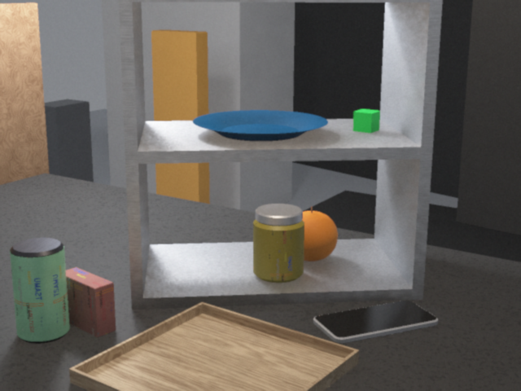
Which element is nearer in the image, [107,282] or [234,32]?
[107,282]

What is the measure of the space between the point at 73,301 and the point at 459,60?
137.01 inches

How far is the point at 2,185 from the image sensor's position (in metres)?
1.74

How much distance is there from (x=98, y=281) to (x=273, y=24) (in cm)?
297.5

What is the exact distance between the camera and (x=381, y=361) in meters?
0.94

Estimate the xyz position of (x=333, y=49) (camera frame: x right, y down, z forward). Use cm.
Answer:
(44.2, -88.7, 471.0)

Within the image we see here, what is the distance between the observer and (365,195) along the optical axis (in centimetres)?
275.3

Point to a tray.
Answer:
(216,357)

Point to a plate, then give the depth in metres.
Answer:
(260,124), 1.204 metres

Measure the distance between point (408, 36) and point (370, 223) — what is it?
1361 mm

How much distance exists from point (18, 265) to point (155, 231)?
0.48 metres

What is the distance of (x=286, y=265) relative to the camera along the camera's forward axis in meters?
1.13

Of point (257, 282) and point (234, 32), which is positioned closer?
point (257, 282)

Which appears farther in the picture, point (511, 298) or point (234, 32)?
point (234, 32)

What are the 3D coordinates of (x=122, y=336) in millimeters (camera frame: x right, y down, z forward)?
(-179, 182, 1005)

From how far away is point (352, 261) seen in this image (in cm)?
123.1

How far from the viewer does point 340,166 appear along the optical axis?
484.3 centimetres

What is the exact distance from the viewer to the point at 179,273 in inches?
46.28

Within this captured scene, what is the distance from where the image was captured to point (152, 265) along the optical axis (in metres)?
1.21
